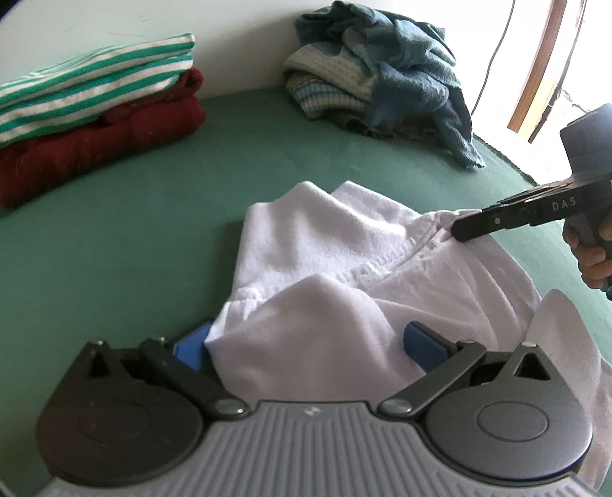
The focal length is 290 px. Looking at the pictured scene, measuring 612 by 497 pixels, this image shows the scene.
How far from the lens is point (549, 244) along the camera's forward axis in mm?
258

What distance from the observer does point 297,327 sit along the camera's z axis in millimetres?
130

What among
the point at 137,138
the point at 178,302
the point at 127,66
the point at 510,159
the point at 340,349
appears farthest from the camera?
the point at 510,159

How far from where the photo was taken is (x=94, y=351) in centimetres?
7.5

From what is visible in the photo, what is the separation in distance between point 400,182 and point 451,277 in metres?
0.13

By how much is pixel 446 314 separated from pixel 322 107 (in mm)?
295

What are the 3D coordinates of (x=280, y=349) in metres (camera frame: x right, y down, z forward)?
(-0.016, 0.042, 0.126)

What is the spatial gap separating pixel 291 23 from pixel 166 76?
0.821 feet

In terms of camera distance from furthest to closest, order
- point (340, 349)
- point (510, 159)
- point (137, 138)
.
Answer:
point (510, 159), point (137, 138), point (340, 349)

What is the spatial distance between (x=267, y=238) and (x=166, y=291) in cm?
7.5

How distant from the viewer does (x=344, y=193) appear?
0.24 meters

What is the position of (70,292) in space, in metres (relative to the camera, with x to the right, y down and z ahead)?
(-0.172, 0.025, 0.145)

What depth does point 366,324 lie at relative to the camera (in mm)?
130

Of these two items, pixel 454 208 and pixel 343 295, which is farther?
pixel 454 208

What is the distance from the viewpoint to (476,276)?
18.7 centimetres

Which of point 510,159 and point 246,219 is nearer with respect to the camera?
point 246,219

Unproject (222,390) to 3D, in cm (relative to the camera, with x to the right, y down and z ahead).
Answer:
(-2.5, 3.5, 6.7)

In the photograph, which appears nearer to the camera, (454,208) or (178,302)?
(178,302)

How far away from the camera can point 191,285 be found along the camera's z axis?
0.17m

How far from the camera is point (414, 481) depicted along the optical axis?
38 mm

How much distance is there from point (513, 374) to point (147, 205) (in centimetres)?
25.6

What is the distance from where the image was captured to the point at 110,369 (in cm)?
6.4

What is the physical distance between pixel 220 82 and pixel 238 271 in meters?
0.35
